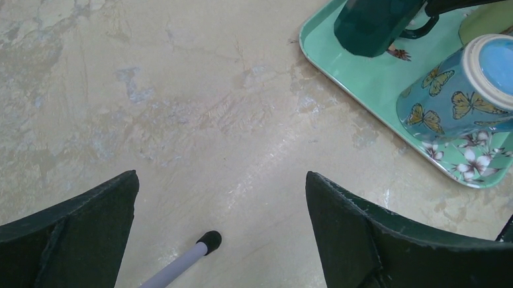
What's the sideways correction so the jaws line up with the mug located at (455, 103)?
22.8 centimetres right
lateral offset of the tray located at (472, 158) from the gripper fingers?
30.4 centimetres right
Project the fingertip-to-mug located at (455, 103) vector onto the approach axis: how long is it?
12.8 centimetres
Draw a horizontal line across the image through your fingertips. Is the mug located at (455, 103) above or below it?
above
